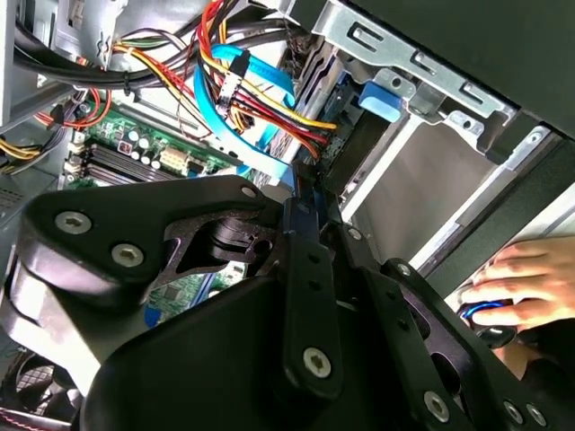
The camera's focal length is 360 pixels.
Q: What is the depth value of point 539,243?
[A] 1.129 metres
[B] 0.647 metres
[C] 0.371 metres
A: C
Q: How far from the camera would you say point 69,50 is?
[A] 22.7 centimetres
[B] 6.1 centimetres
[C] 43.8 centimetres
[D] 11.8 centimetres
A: A
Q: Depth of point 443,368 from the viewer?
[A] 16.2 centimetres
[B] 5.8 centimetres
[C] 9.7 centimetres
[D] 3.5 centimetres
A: C
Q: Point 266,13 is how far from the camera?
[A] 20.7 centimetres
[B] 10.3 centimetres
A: A
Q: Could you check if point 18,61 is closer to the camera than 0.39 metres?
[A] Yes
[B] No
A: A
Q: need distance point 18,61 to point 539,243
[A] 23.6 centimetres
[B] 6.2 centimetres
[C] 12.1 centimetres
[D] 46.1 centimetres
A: D
